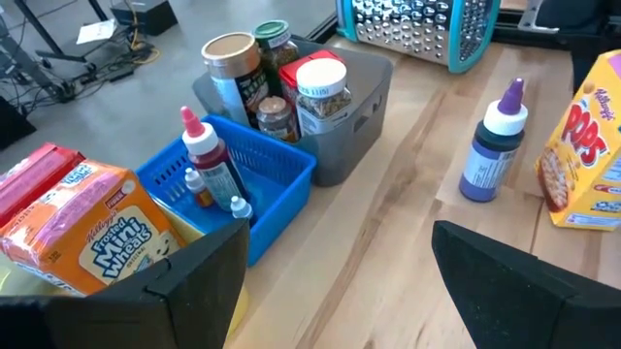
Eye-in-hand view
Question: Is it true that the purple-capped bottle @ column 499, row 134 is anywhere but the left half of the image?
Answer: yes

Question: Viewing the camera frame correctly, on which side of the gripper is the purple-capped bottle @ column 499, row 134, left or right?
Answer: right

